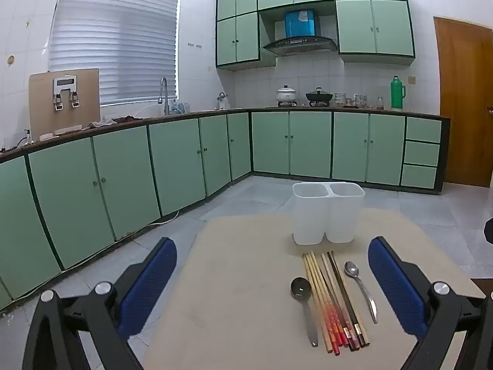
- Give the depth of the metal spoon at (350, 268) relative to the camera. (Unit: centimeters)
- The depth is 40.1 centimeters.
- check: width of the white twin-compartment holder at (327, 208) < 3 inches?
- nope
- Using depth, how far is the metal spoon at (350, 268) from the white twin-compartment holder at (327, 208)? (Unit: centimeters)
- roughly 13.0 centimeters
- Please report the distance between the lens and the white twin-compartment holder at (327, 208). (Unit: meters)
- Roughly 0.459 meters.
